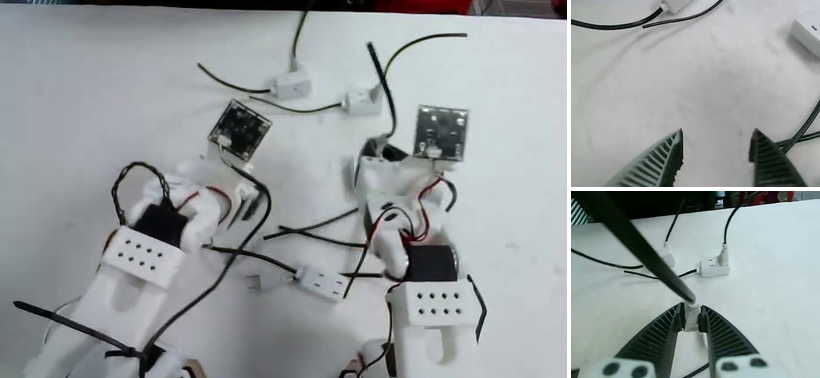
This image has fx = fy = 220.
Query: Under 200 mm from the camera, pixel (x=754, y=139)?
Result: Yes.
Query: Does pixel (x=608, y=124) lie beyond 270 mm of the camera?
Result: No.
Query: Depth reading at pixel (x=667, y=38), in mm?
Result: I'd say 225 mm.
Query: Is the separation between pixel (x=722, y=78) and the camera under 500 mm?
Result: Yes.
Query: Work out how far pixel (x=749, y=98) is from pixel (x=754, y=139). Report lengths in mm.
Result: Close to 87 mm.
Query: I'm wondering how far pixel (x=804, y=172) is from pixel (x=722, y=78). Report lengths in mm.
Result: My estimate is 105 mm.
